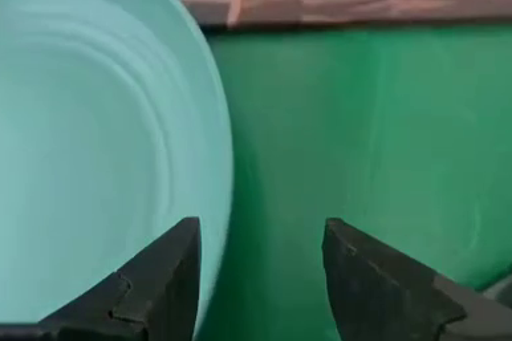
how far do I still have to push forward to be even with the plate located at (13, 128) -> 4.1 in
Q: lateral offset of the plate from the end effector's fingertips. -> left by 4.4 in
